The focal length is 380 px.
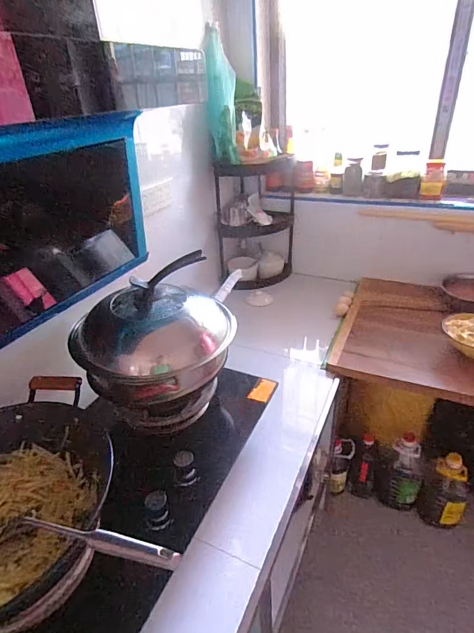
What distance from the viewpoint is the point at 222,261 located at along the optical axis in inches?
62.17

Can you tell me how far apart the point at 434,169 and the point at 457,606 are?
5.320 ft

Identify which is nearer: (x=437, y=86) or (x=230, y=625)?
(x=230, y=625)

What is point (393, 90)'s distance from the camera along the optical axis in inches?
54.52

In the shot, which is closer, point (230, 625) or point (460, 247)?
point (230, 625)

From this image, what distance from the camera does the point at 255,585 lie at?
2.212ft

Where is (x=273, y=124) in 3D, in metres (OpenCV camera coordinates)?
(0.150, -0.790, 1.573)

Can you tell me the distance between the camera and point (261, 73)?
149.2cm

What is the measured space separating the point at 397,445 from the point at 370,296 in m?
0.576

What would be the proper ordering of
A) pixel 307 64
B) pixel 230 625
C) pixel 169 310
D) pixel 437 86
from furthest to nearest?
pixel 307 64 > pixel 437 86 > pixel 169 310 > pixel 230 625

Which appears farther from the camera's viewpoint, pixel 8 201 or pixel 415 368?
pixel 415 368

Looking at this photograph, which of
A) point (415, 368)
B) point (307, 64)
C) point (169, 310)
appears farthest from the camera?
point (307, 64)

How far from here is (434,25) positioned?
1234 mm

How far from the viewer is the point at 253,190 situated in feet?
5.328

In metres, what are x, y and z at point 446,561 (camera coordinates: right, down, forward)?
(0.818, 0.957, 1.489)

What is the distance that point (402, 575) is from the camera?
5.048 ft

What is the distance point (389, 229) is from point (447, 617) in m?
1.493

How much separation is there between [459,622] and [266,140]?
76.43 inches

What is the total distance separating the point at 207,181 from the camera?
1399mm

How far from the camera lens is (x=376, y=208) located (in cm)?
150.2

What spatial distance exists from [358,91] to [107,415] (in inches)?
56.85

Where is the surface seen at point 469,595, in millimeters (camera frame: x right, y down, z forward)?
(871, 1047, 1431)

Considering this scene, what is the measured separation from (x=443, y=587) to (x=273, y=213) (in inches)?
63.88
